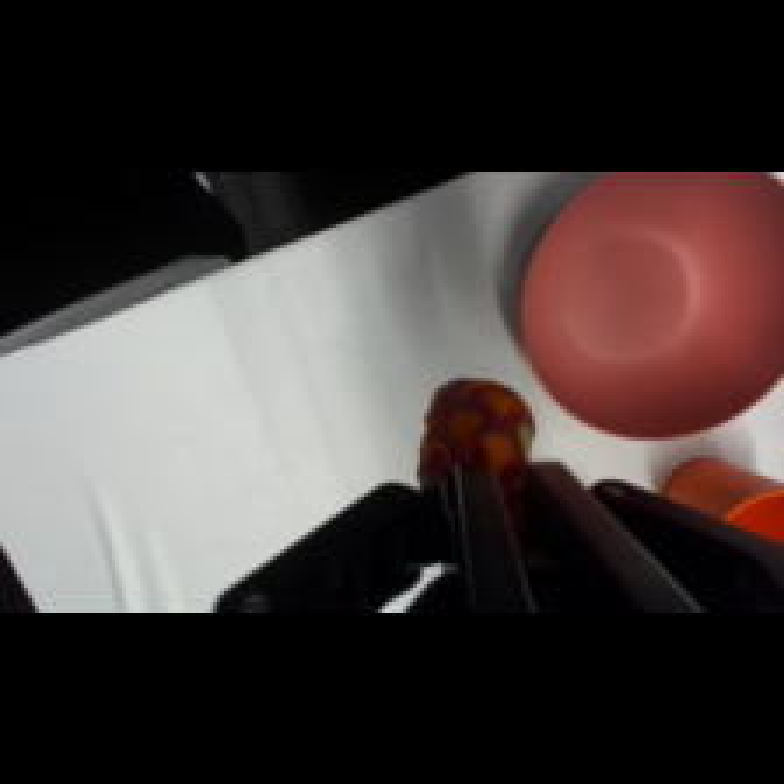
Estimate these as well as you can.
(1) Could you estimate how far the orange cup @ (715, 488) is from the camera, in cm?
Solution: 29.4
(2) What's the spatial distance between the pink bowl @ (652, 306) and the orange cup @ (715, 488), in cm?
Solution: 13.7
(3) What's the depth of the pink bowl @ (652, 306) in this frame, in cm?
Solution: 31.5
